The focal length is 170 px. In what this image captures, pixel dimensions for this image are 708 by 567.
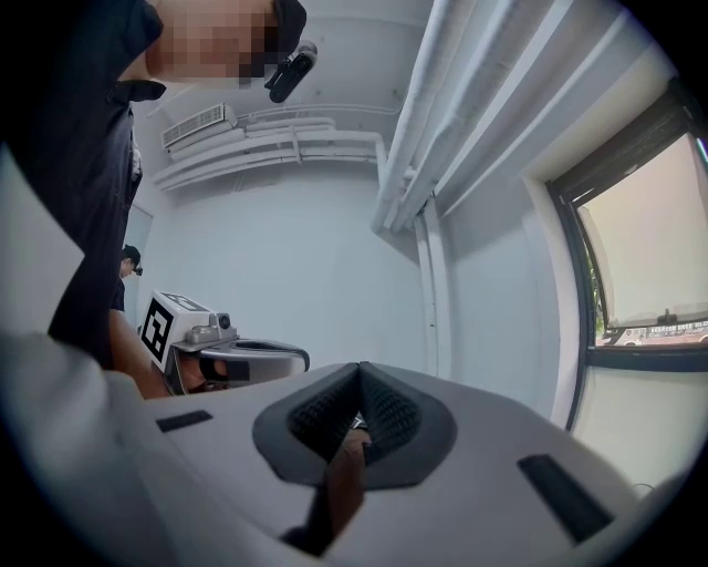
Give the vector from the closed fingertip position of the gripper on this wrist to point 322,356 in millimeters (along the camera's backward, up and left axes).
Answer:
(-1259, -579, 298)

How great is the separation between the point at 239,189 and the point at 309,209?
0.977 m

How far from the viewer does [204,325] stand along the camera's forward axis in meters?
0.162

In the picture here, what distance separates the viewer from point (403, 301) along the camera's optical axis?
1508mm

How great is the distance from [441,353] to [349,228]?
133.5cm

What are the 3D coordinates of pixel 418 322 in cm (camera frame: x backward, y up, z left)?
(-148.4, -37.1, -56.4)

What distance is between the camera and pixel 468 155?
723 millimetres

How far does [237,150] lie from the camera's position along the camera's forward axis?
1.177 metres

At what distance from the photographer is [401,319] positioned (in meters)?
1.477

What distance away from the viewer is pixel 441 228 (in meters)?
1.320

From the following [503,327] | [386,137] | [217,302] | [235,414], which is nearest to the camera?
[235,414]

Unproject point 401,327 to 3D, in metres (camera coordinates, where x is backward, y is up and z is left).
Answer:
(-1.463, -0.401, -0.390)

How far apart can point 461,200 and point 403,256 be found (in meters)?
0.727

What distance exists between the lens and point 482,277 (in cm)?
90.0

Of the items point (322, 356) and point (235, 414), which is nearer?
point (235, 414)

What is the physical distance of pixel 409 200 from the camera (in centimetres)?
112.9

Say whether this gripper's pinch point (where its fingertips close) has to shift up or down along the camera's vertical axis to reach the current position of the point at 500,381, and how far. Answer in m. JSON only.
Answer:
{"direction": "down", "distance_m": 0.506}

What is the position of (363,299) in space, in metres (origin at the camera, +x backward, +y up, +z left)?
(-1.481, -0.149, -0.050)

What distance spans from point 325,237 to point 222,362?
1.532 m

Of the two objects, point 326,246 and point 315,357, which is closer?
point 315,357

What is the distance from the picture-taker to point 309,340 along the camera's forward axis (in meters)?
1.379

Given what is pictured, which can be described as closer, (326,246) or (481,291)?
(481,291)

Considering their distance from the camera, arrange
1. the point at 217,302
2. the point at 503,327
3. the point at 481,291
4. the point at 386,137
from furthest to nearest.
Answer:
1. the point at 386,137
2. the point at 217,302
3. the point at 481,291
4. the point at 503,327

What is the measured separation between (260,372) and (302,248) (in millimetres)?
1506

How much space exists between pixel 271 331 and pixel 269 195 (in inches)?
56.60

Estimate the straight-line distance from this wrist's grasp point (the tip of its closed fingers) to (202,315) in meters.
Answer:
0.196

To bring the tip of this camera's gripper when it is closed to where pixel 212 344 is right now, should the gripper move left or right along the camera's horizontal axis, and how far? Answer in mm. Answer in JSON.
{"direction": "left", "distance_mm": 154}
